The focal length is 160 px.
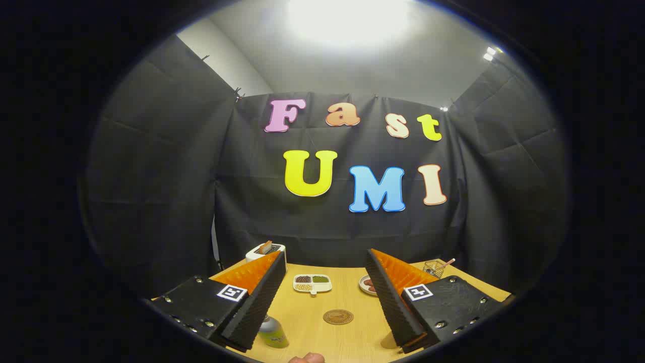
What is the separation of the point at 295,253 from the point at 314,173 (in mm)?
525

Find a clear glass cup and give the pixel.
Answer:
(434, 268)

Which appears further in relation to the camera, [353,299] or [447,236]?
[447,236]

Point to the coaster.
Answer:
(338,317)

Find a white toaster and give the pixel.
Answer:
[280,251]

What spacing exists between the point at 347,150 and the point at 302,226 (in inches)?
21.04

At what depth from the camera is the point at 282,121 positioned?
904mm

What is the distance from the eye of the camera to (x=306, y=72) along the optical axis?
4.497ft

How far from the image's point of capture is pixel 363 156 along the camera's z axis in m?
0.898

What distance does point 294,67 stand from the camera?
50.76 inches

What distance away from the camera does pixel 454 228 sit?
831 mm

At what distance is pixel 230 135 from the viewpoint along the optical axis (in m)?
0.876

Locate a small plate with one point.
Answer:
[368, 285]

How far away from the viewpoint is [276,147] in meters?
0.895

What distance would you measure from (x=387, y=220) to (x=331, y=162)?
1.578 feet

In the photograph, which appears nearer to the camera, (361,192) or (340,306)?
(340,306)

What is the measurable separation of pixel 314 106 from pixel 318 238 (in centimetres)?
90.1

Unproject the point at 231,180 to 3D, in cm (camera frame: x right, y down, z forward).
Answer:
(-57.0, -5.3, 85.5)

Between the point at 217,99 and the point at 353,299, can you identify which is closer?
the point at 353,299

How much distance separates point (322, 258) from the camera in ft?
2.753

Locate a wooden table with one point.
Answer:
(313, 328)

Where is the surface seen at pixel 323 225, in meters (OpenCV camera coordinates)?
(-0.027, 0.226, 0.860)

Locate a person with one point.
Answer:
(307, 359)
